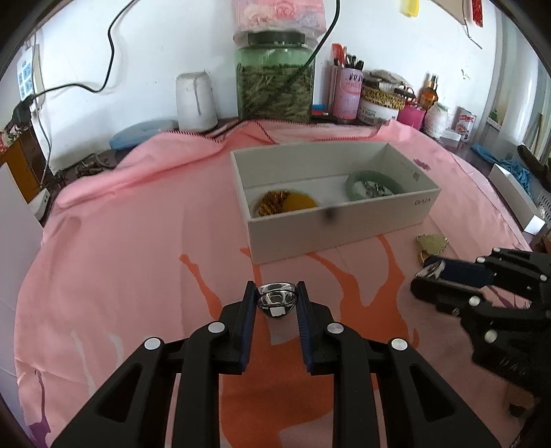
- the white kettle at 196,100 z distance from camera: 0.287 m.
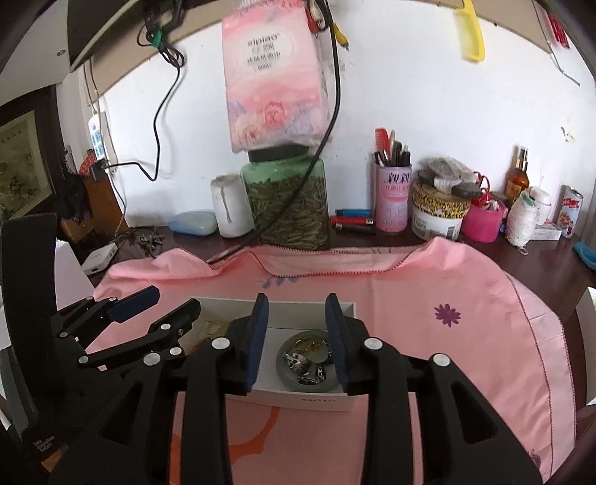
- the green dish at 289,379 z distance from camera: 0.187 m.
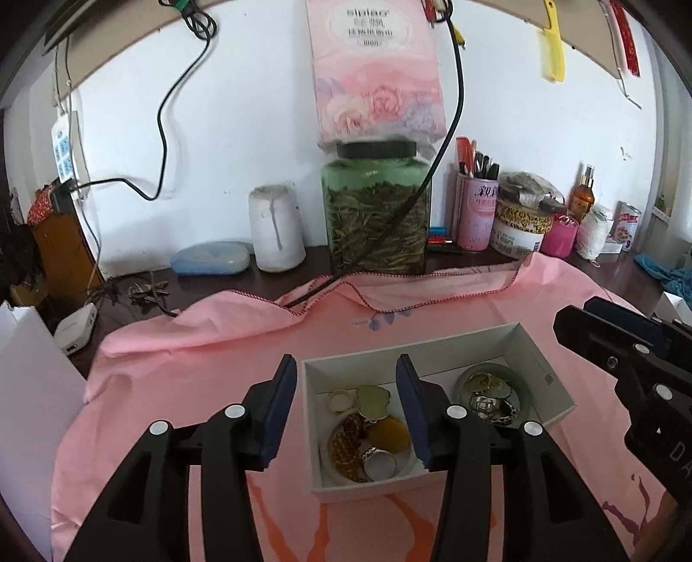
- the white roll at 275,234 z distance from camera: 0.335 m.
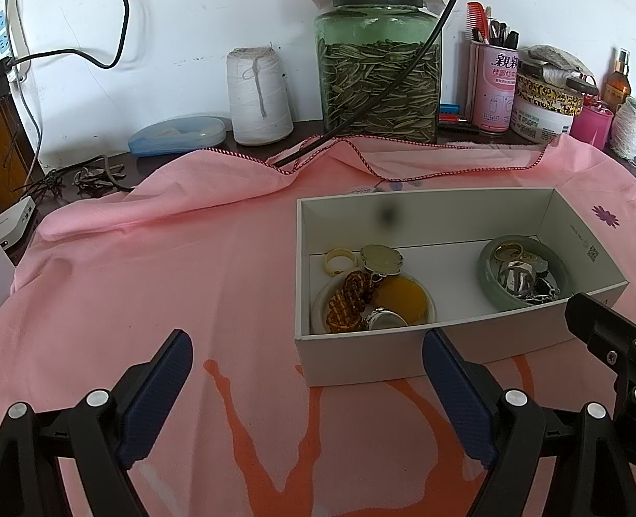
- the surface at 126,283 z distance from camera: 0.208 m.
